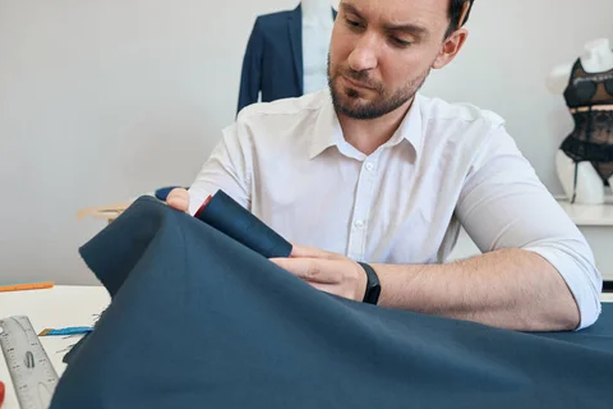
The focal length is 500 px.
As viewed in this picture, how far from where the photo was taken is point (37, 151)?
275 cm

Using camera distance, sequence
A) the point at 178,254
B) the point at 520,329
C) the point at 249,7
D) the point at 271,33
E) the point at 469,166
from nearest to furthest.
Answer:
the point at 178,254 < the point at 520,329 < the point at 469,166 < the point at 271,33 < the point at 249,7

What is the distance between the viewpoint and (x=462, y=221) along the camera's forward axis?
43.1 inches

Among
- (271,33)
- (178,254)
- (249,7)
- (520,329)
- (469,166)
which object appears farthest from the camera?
(249,7)

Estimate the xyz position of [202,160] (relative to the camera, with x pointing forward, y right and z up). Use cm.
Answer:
(270, -57, 24)

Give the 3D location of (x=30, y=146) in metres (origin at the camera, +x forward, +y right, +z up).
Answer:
(2.75, -1.57, 0.33)

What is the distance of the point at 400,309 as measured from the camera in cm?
72

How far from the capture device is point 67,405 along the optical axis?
15.9 inches

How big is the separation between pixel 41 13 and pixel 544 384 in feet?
9.65

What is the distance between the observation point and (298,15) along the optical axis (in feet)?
6.50

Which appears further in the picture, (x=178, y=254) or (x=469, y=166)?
(x=469, y=166)

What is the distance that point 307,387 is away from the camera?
0.51 meters

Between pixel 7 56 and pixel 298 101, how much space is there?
7.44ft

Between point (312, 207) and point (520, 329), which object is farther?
point (312, 207)

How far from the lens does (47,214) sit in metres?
2.80

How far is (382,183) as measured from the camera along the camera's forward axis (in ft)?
3.55

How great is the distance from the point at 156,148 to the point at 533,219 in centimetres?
217

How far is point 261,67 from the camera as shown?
2.06 metres

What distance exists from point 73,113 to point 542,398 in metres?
2.73

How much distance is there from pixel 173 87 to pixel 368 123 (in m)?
1.80

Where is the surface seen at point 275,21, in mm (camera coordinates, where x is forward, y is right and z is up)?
(2003, -127, 739)

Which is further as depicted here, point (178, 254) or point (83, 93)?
point (83, 93)

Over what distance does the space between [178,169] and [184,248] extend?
227cm
